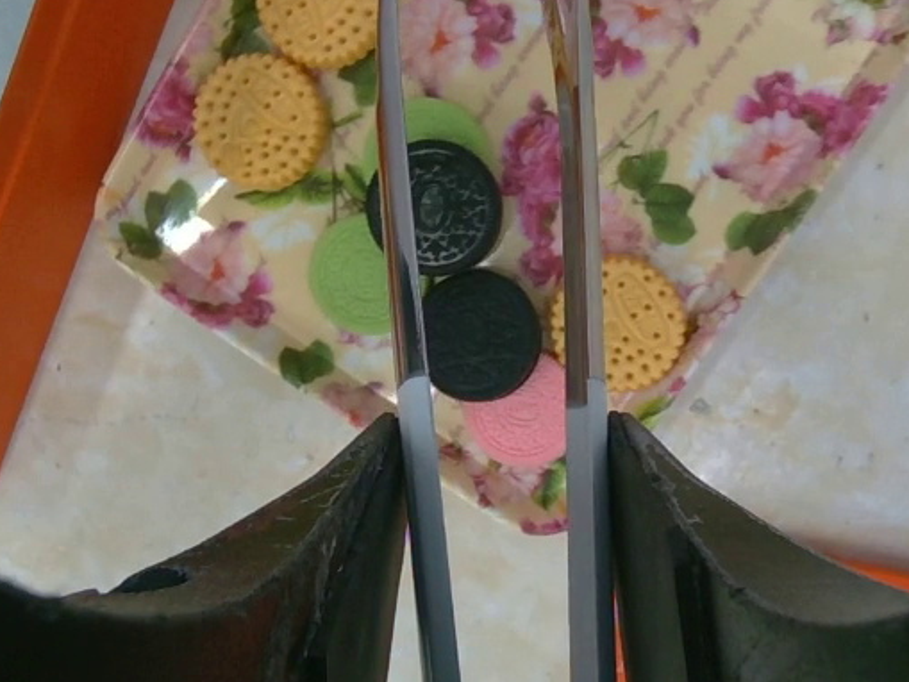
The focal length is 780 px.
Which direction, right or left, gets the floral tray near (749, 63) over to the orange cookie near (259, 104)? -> Left.
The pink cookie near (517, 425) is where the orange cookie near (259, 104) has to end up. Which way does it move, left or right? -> Right.
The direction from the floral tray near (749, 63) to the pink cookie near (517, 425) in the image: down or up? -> Down.
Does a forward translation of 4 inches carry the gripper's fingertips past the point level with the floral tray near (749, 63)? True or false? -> False.
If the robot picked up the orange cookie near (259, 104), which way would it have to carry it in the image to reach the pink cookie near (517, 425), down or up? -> Down.
